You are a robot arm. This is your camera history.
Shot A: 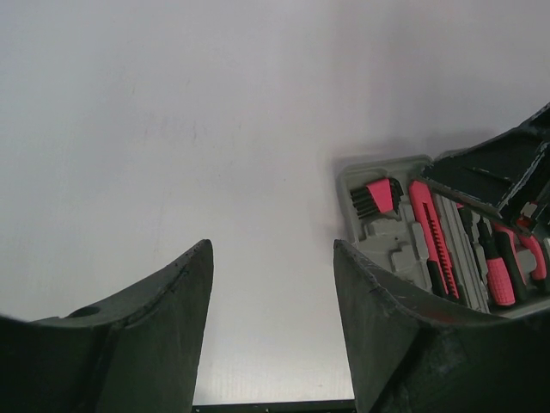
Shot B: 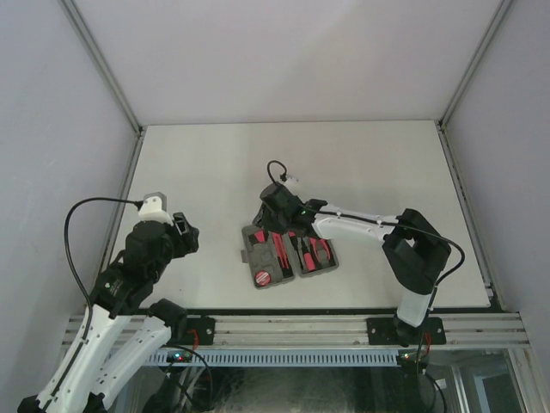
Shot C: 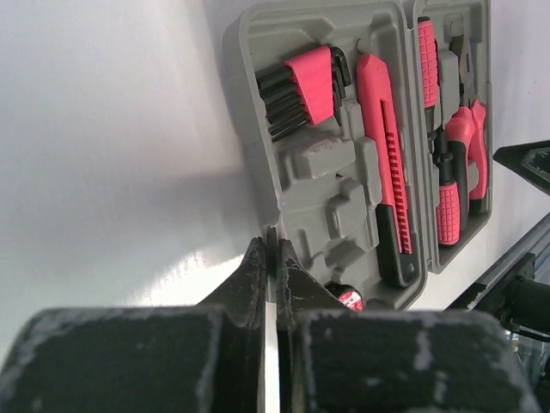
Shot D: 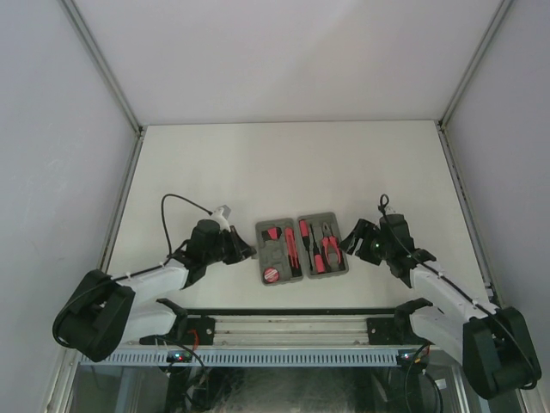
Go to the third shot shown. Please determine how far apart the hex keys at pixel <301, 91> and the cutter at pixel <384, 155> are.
Approximately 2.8 inches.
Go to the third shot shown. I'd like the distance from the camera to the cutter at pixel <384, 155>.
Somewhere near 8.0 inches.
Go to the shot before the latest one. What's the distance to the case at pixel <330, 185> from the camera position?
I'd estimate 7.1 inches.
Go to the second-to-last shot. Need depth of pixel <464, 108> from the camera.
The camera is 10.1 inches from pixel <464, 108>.
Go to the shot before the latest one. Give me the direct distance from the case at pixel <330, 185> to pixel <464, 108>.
~6.0 inches
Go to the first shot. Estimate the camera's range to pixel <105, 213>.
Close to 12.6 inches.
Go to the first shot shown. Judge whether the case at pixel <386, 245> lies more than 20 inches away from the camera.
no
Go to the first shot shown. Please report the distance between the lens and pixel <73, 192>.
It's 12.4 inches away.
